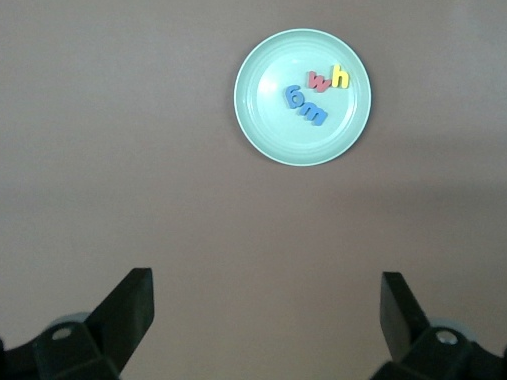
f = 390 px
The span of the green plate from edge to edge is 20cm.
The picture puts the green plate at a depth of 59cm.
